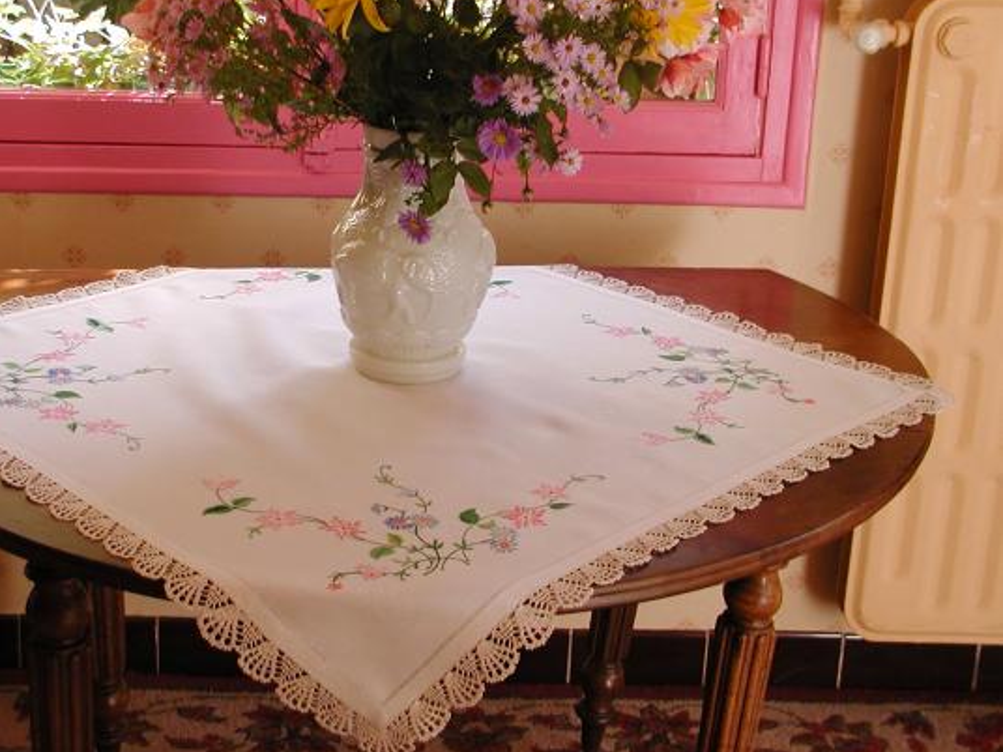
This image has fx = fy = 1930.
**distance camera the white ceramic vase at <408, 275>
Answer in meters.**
1.920 meters

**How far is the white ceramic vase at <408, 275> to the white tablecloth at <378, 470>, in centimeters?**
23.8 centimeters

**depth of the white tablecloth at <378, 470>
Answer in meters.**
1.768 meters

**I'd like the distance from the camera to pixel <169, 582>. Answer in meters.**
1.596 meters

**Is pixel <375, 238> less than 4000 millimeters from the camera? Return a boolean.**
true

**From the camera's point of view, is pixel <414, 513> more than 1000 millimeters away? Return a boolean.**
true

